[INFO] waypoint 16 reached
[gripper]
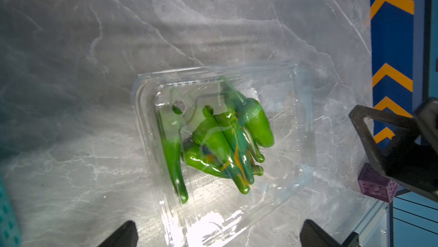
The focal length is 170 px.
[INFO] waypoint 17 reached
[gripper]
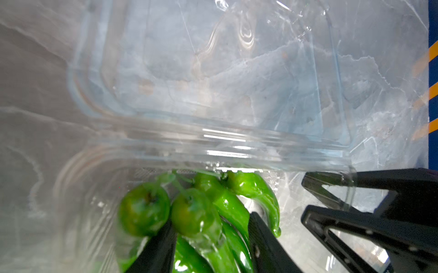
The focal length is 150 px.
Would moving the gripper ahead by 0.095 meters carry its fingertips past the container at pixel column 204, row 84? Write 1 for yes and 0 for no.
1
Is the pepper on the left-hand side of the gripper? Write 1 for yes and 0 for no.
1
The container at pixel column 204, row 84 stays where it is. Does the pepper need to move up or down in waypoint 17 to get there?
up
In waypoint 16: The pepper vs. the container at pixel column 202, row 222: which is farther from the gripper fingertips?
the container
